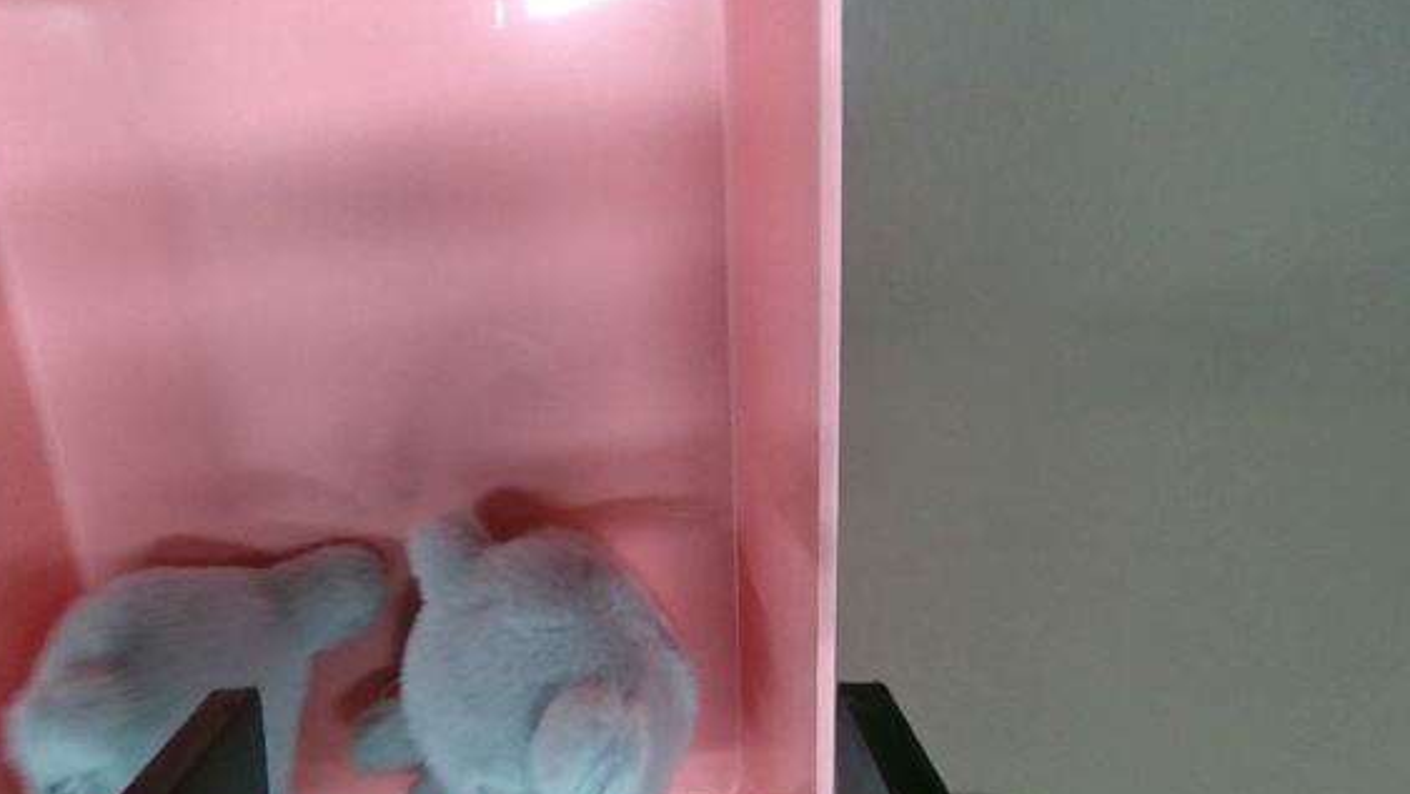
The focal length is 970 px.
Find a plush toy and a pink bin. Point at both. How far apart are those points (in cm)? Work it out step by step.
Plush toy: pixel (544, 707), depth ≈ 26.4 cm
Pink bin: pixel (316, 156), depth ≈ 28.1 cm
Difference in the image plane ≈ 16.8 cm
Depth difference = 28.1 - 26.4 = 1.7 cm
Total distance = √(difference in the image plane² + depth difference²) = √(16.8² + 1.7²) = 16.9 cm
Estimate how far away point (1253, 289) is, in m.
0.290
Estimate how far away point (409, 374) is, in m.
0.303
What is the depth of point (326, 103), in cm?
27.6
